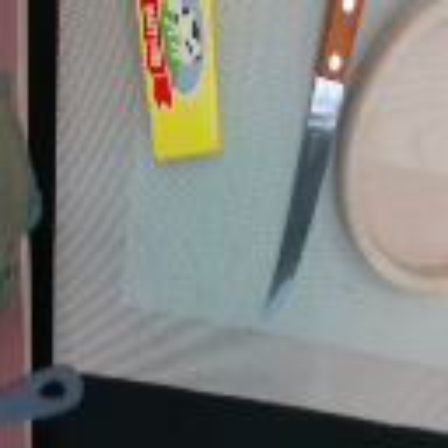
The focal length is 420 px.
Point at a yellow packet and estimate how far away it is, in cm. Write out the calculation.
Position in the image: (176, 36)
Opposite edges: (145, 79), (215, 75)
Apparent size = √((215 − 145)² + (79 − 75)²) = 70 px
True size ≈ 3.5 cm
Distance from the camera = focal length × true size / apparent size = 420 × 3.5 / 70 = 21.0 cm
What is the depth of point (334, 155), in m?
0.238
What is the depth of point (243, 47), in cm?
22.5
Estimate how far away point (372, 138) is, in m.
0.239
